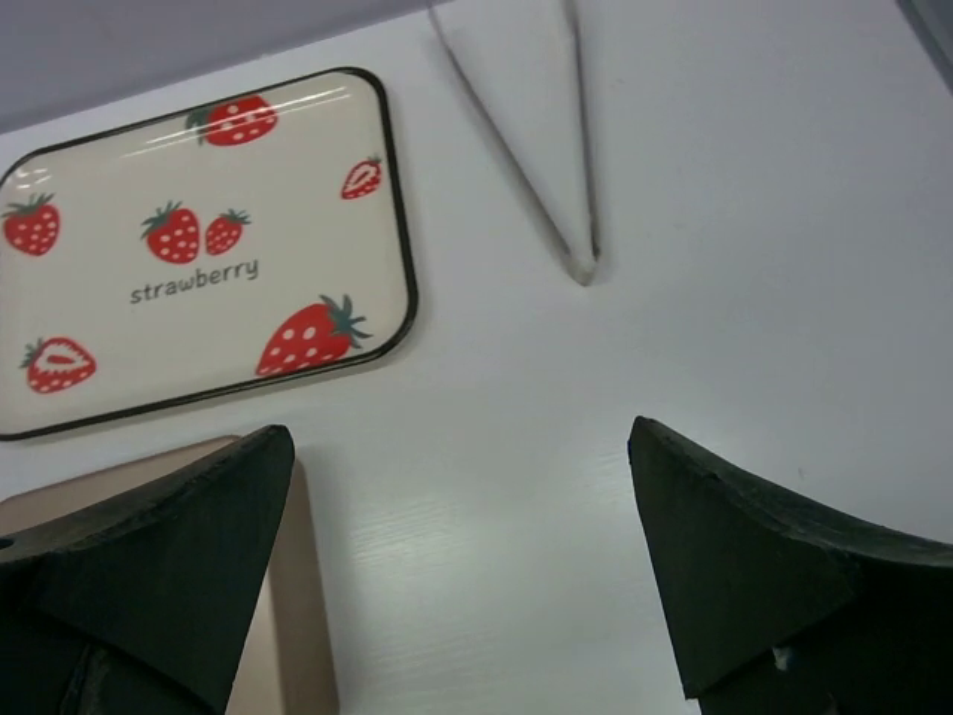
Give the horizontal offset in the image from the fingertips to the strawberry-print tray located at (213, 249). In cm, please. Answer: 20.6 centimetres left
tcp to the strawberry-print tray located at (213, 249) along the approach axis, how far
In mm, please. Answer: 289 millimetres
